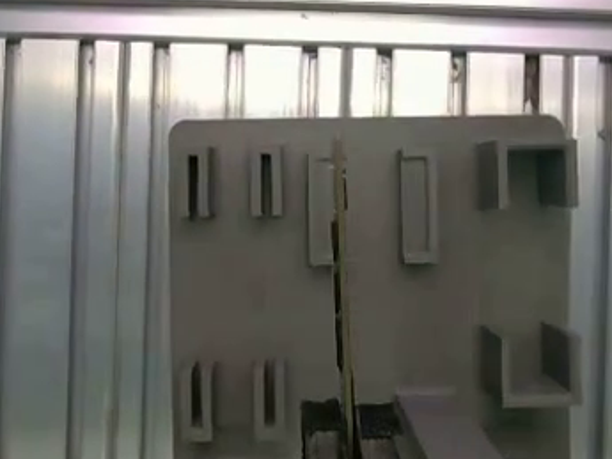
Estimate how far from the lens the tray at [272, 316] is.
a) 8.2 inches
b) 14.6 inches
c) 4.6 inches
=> b
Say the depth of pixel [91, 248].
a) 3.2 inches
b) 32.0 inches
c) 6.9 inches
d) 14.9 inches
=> d
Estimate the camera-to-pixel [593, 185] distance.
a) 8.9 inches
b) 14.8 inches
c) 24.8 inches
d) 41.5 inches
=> b
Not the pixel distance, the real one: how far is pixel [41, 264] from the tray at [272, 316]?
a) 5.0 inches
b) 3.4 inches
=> a
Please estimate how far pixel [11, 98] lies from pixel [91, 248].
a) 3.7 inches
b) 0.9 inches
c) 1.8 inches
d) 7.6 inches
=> a
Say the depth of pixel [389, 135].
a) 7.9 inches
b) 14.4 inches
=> b
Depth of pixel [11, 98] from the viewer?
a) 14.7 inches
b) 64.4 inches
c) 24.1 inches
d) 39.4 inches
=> a
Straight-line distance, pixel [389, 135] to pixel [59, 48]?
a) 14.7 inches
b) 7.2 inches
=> b
